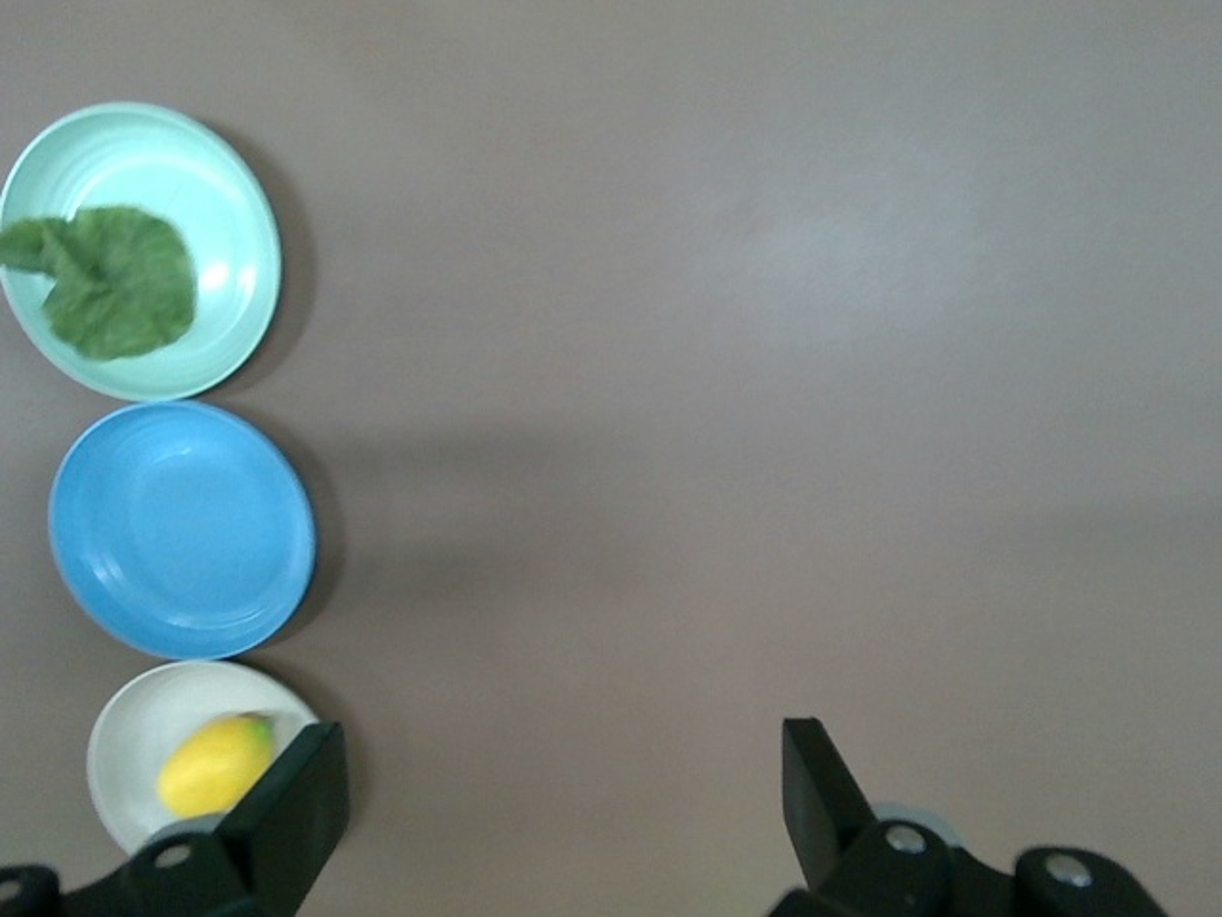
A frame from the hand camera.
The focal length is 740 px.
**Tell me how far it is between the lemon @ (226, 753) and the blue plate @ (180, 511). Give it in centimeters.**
18

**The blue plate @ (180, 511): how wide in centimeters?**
19

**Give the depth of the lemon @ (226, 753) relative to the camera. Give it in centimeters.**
53

